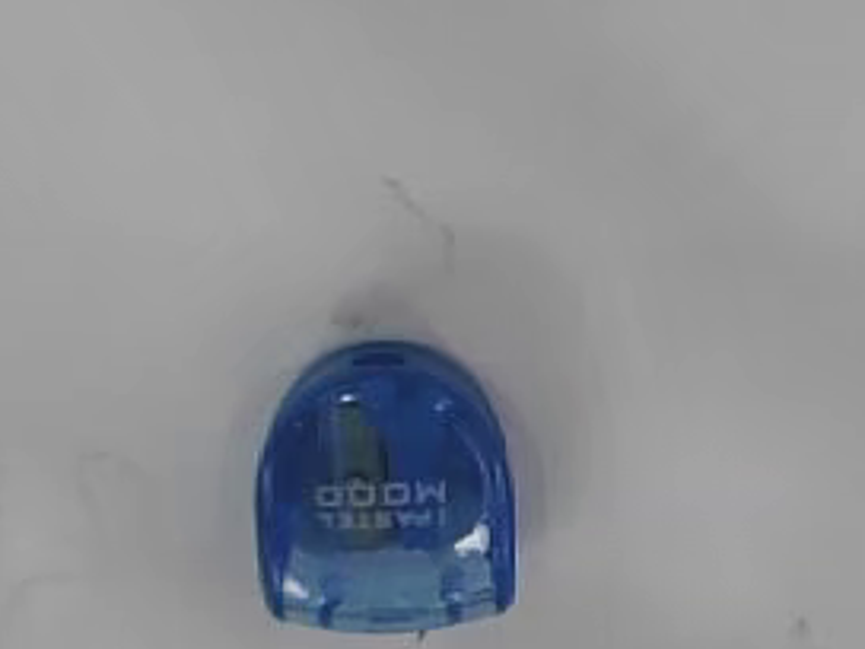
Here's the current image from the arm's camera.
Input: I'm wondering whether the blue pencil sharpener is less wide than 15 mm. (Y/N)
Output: N
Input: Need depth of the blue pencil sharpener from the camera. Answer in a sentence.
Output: The blue pencil sharpener lies at roughly 212 mm from the camera.
